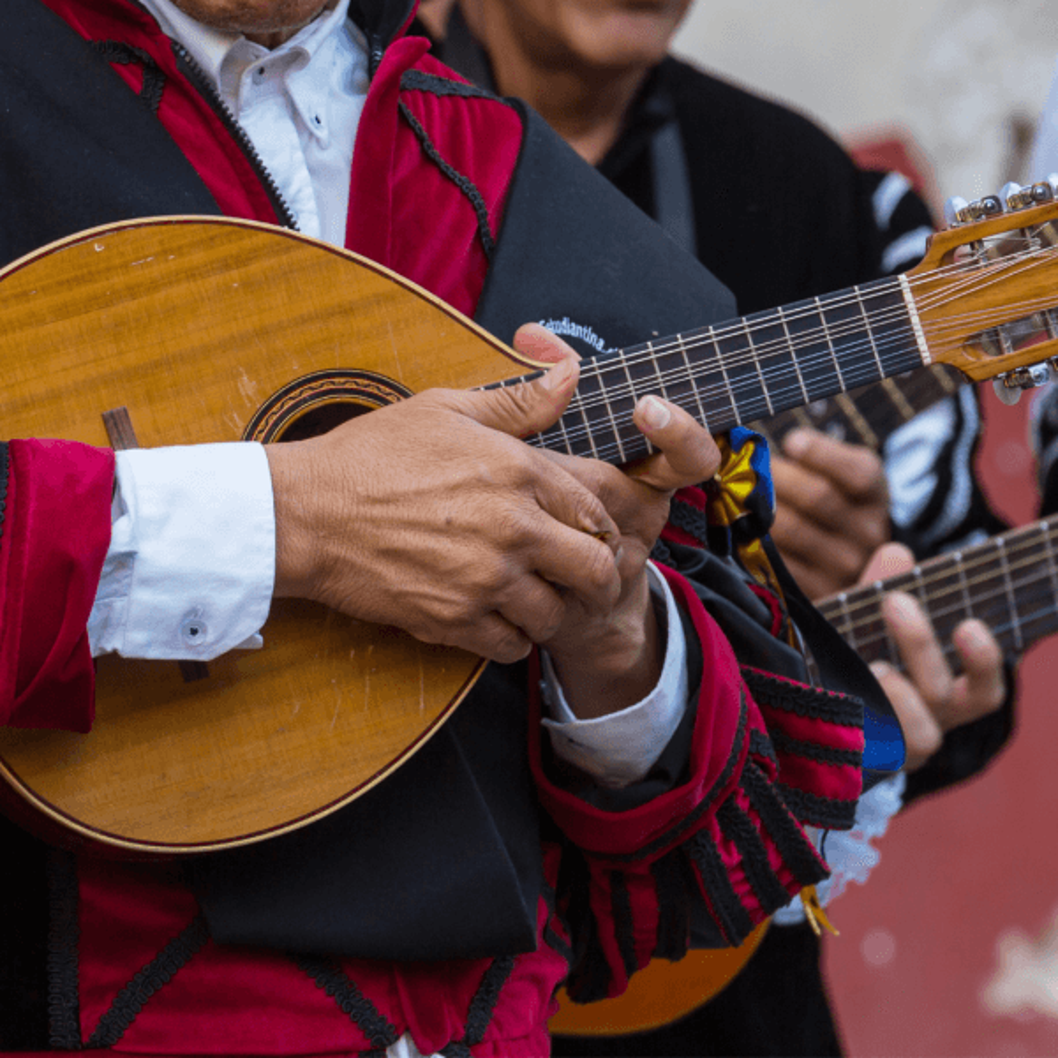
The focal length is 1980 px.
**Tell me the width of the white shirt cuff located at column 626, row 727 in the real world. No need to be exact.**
7 centimetres

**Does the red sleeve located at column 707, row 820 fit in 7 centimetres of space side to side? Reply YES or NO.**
NO

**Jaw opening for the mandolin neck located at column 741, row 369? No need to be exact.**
4 centimetres

